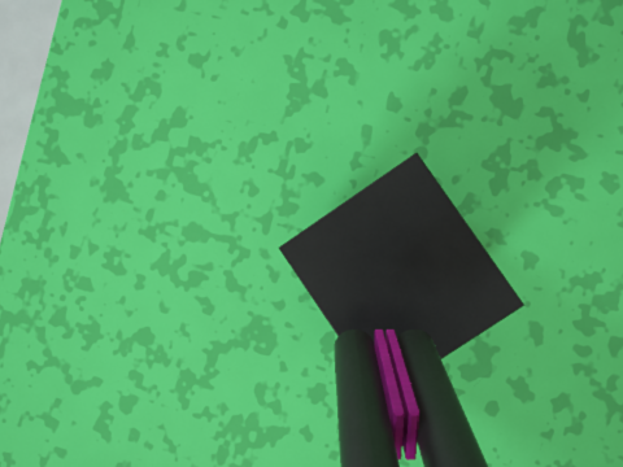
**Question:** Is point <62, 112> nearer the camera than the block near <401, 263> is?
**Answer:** no

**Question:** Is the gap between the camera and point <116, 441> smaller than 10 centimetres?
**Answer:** no

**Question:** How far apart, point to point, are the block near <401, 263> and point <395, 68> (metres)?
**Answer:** 0.109 metres

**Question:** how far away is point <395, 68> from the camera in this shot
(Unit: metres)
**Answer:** 0.202 metres

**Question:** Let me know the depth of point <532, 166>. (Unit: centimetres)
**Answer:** 19.6 centimetres

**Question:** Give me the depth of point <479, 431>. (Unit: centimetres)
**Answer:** 19.8 centimetres

